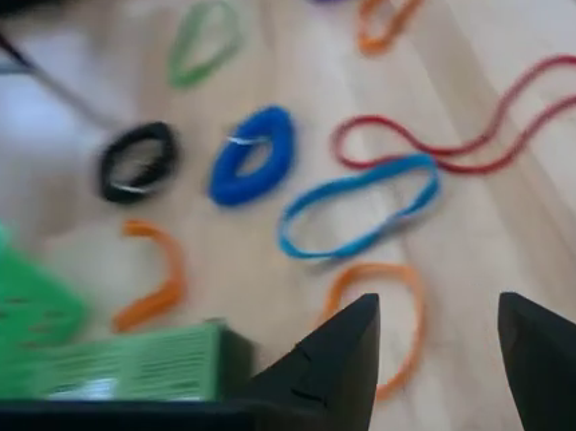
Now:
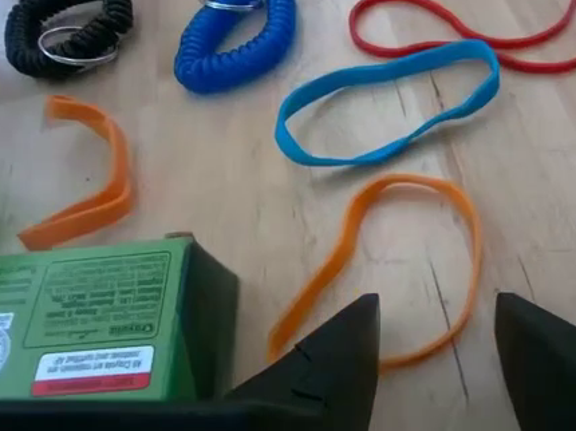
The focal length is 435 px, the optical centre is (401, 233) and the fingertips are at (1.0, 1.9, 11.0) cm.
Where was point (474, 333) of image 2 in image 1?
[422, 379]
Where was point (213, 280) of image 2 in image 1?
[239, 349]
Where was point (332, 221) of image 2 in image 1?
[319, 300]
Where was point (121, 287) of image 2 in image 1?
[176, 357]
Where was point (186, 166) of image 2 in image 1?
[219, 263]
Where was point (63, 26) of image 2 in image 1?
[129, 159]
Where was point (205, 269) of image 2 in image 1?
[233, 343]
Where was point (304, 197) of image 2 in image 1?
[300, 283]
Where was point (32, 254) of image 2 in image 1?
[120, 340]
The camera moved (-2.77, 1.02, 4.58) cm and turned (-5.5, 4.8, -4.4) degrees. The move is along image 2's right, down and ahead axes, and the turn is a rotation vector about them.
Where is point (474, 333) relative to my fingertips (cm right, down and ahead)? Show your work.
Same point in image 1: (422, 379)
Lens distortion: small
Corrected for the turn = (422, 379) rotated by (5.5, -4.8, 4.4) degrees = (376, 334)
Shift in x = 376 - 474 = -98 px
Pixels from centre = 376 - 401 = -25 px
Depth = (focal length * move right - pixels from centre * move ahead) / shift = (435 * (-2.77) - (-25) * 4.58) / (-98) = (-1204.95 - (-114.5)) / (-98) = -1090.45 / (-98) = 11.1 cm
Right of the camera = (x - centre x) * depth / focal length = (474 - 401) * 11.1 / 435 = 1.9 cm
Down from the camera = (y - centre y) * depth / focal length = (333 - 233) * 11.1 / 435 = 2.6 cm
From the fingertips = (right, down, depth) - fingertips = (1.9, 2.6, 11.1) - (1.0, 1.9, 11.0) = (0.9, 0.7, 0.1) cm
Between the fingers? yes
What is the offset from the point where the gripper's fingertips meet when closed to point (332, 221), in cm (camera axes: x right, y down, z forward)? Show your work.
Same point in image 1: (319, 300)
Lens distortion: small
Corrected for the turn = (319, 300) rotated by (5.5, -4.8, 4.4) degrees = (278, 251)
Shift in x = 278 - 332 = -54 px
Pixels from centre = 278 - 401 = -123 px
Depth = (focal length * move right - pixels from centre * move ahead) / shift = (435 * (-2.77) - (-123) * 4.58) / (-54) = (-1204.95 - (-563.34)) / (-54) = -641.61 / (-54) = 11.9 cm
Right of the camera = (x - centre x) * depth / focal length = (332 - 401) * 11.9 / 435 = -1.9 cm
Down from the camera = (y - centre y) * depth / focal length = (221 - 233) * 11.9 / 435 = -0.3 cm
From the fingertips = (right, down, depth) - fingertips = (-1.9, -0.3, 11.9) - (1.0, 1.9, 11.0) = (-2.9, -2.2, 0.9) cm
Between the fingers? no
